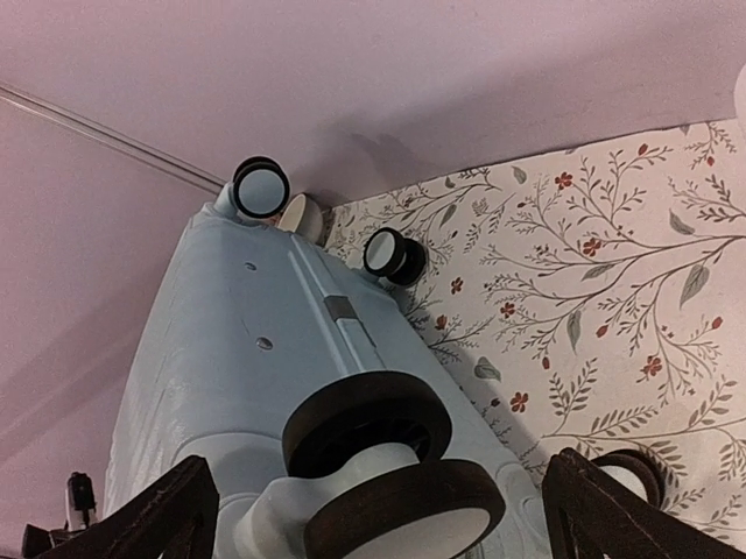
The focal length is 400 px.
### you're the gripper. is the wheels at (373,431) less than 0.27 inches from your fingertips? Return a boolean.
false

